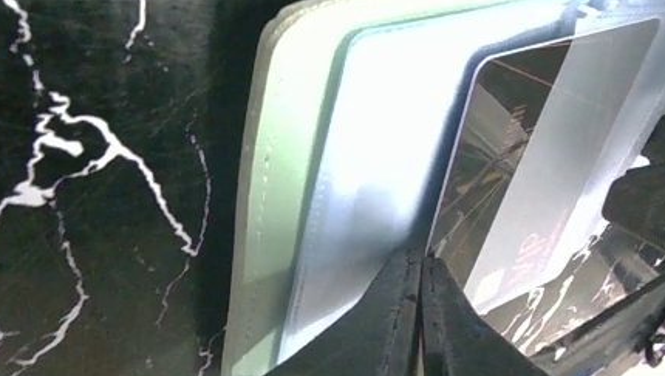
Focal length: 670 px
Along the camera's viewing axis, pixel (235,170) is 112 millimetres out.
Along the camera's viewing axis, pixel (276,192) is 111 millimetres out.
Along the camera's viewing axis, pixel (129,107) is 93 millimetres out.
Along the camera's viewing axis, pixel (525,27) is 122 millimetres out.
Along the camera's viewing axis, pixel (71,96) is 87 millimetres out.
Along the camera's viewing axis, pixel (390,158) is 123 millimetres out.
